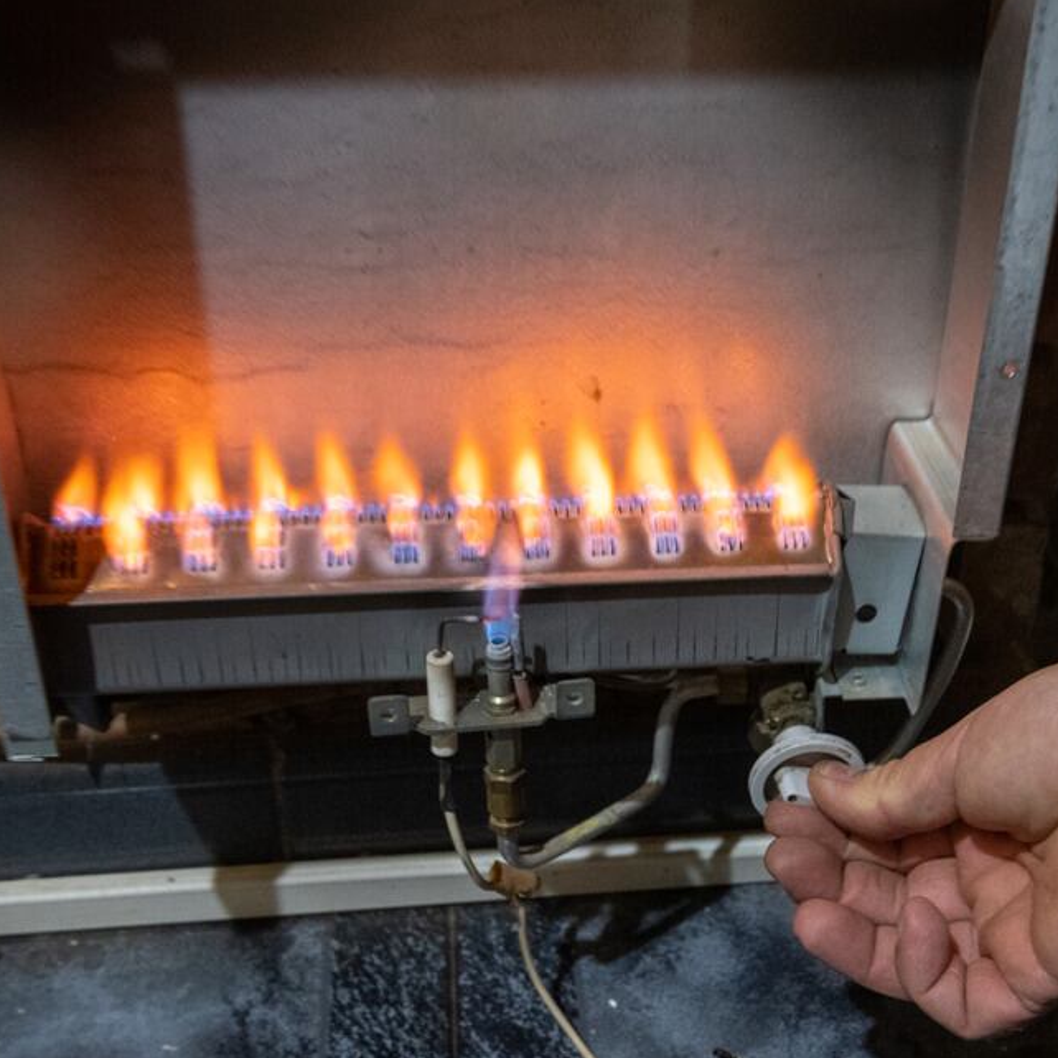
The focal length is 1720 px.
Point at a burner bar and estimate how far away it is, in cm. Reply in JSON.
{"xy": [426, 554], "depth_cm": 64.7}
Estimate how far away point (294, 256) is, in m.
0.65
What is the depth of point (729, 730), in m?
0.80
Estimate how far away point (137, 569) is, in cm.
63.6
